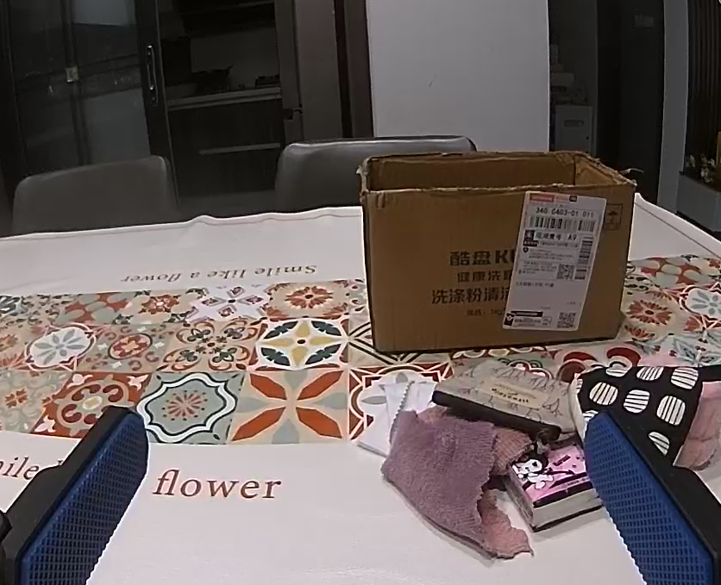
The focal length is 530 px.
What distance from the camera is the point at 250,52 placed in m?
3.47

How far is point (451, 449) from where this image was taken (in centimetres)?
31.2

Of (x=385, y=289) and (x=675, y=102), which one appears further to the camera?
(x=675, y=102)

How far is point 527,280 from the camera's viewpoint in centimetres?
43.6

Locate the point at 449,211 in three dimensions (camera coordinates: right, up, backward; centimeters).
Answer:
(7.1, 6.4, -41.2)

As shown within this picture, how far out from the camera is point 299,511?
1.029 feet

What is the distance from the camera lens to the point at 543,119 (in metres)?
1.61

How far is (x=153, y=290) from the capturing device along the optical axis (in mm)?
635

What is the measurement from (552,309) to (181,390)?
33.2cm

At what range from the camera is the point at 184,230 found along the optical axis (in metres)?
0.85

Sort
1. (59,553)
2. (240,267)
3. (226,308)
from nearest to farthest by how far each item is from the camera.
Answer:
(59,553) < (226,308) < (240,267)

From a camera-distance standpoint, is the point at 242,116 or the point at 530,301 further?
the point at 242,116

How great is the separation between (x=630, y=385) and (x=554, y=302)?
151 millimetres

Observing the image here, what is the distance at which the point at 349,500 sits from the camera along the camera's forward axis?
1.053 ft

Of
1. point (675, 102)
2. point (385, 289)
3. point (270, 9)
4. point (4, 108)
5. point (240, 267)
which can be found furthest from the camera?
point (270, 9)

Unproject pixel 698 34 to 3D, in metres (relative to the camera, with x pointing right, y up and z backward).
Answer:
(1.735, 1.296, -2.073)

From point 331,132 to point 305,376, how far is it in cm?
144.0

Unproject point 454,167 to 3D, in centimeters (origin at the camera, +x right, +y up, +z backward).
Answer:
(9.9, 13.0, -53.7)

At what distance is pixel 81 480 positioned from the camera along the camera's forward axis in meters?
0.08

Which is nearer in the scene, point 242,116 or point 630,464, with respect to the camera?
point 630,464

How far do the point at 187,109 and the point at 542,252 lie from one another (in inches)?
136.90

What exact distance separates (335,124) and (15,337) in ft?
4.55

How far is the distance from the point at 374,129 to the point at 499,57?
0.47m
